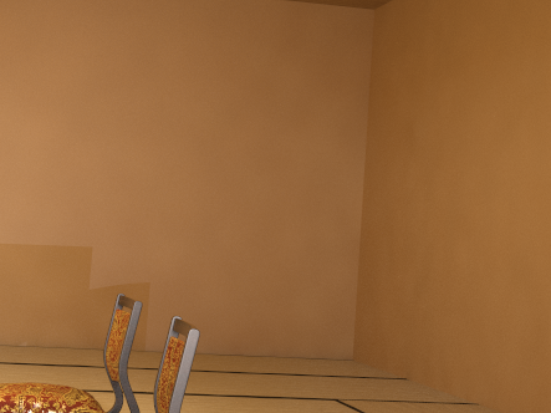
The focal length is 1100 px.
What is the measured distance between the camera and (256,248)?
7727 millimetres

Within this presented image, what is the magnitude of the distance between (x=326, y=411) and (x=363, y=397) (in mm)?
642

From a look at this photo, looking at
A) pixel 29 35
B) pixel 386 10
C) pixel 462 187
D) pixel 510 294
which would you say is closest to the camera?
pixel 510 294

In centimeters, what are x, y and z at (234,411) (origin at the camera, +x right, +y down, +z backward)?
(-19, 96, -515)

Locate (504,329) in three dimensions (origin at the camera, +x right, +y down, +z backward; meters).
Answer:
(1.18, 0.64, -5.84)

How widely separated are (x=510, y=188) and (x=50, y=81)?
125 inches

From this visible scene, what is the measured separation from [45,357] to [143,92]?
1.97m

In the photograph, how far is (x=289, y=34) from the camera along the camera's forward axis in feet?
25.6

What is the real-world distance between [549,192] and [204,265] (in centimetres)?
281

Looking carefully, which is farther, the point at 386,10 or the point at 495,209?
the point at 386,10

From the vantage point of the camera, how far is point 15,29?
728cm

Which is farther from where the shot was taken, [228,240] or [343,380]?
[228,240]

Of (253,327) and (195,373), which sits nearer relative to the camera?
(195,373)

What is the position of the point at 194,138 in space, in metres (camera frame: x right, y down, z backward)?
(-0.56, -0.47, -7.61)

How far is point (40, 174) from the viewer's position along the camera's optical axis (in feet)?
24.0

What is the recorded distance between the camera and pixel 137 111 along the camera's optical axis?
7.51 m

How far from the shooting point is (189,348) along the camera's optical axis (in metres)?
3.08

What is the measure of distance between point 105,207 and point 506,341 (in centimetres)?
293

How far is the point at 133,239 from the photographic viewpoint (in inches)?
295

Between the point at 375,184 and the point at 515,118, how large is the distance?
1951mm

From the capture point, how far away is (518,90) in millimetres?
5898

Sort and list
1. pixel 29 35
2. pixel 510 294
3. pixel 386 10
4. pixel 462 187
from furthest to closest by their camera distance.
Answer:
pixel 386 10, pixel 29 35, pixel 462 187, pixel 510 294

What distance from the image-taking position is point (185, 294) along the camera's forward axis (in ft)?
24.9
